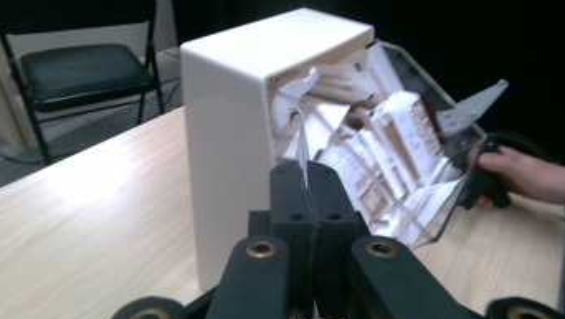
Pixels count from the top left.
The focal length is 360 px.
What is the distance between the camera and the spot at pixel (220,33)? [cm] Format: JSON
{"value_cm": 23.5}

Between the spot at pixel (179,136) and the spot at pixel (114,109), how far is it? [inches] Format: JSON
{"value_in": 55.7}

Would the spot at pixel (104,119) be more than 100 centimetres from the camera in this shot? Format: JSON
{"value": true}

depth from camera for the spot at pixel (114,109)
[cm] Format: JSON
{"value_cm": 178.5}

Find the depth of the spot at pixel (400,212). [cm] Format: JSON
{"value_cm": 21.5}

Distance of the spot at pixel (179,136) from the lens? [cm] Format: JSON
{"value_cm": 56.8}

